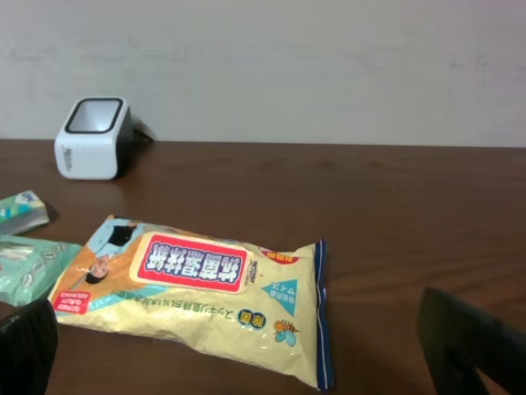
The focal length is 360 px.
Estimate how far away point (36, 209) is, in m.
0.398
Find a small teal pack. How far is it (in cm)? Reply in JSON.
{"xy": [10, 268], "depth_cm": 30.7}
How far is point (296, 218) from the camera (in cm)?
41.5
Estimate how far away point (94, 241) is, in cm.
30.3
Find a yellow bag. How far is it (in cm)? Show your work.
Location: (159, 281)
Endpoints: (81, 253), (324, 315)
Size in the image = √((324 - 81)² + (315 - 253)²) = 251 px
Physical size ≈ 19.9 cm
Depth = focal length · physical size / size in the image = 360 · 19.9 / 251 = 28.5 cm
